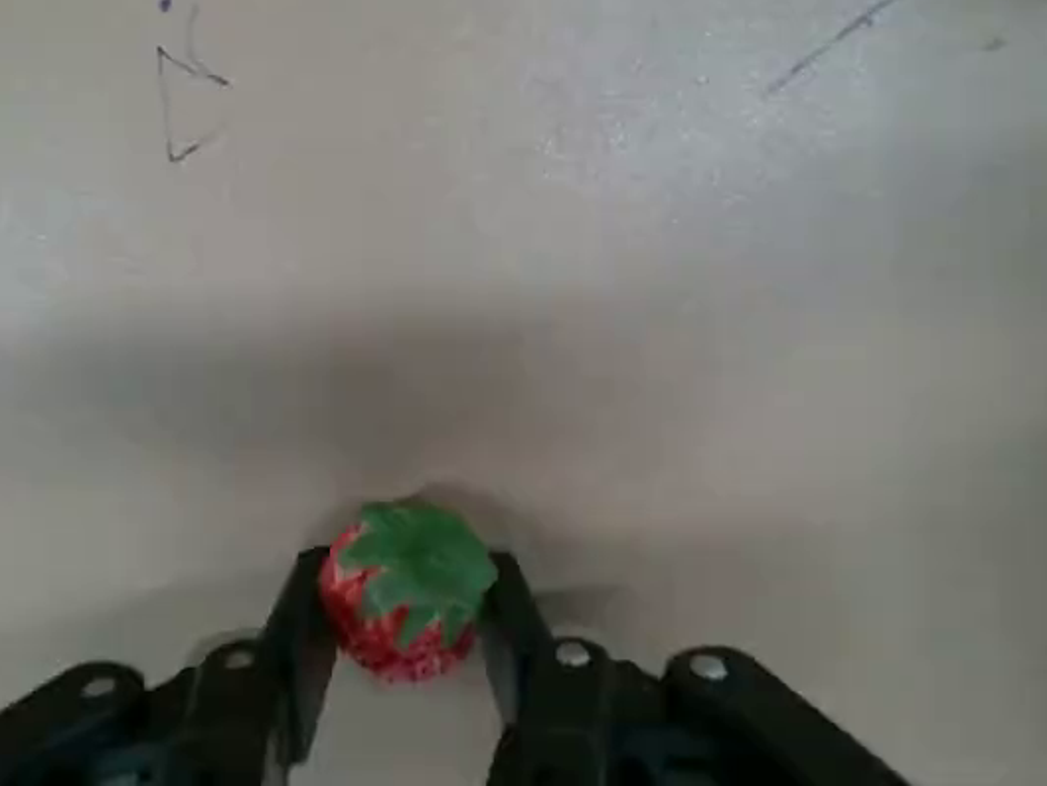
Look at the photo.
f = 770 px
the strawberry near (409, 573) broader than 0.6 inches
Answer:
Yes.
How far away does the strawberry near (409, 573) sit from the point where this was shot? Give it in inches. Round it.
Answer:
About 5 inches.
